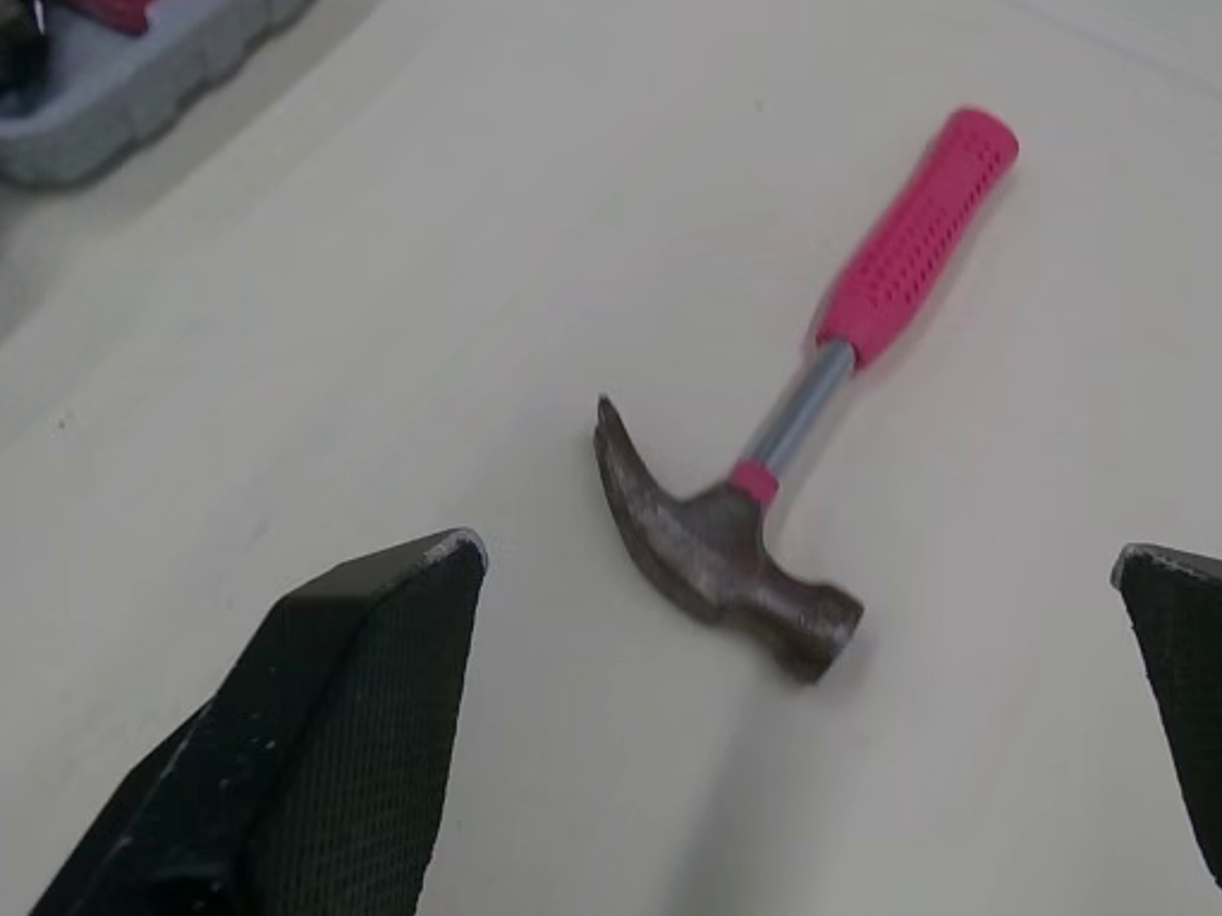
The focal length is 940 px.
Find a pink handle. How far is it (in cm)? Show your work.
Position in the image: (895, 269)
Edges: (886, 216), (947, 257)
Apparent span = √((947 - 886)² + (257 - 216)²) = 73 px
True span ≈ 1.9 cm
Distance = focal length × true span / apparent span = 940 × 1.9 / 73 = 24.5 cm
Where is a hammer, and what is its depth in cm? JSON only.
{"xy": [699, 548], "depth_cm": 18.9}
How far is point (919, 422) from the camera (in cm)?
22.2
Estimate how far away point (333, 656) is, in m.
0.07
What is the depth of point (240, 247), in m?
0.21
